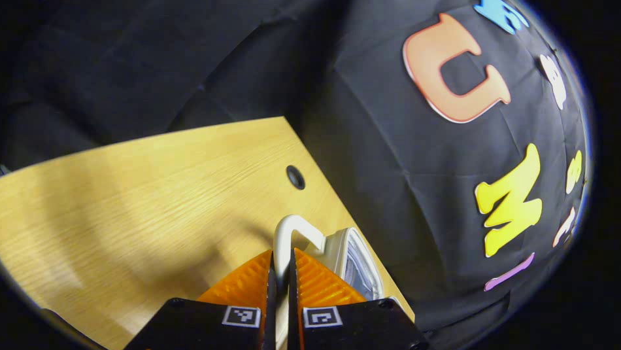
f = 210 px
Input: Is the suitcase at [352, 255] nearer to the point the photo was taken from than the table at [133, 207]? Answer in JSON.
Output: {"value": false}
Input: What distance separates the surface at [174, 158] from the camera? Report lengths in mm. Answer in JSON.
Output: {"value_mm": 155}
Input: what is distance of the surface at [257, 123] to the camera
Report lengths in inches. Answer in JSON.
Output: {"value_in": 12.8}
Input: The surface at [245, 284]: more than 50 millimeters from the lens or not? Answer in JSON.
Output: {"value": true}
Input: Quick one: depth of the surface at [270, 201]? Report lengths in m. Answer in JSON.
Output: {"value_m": 0.258}
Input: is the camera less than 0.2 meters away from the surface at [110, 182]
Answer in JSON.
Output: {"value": true}
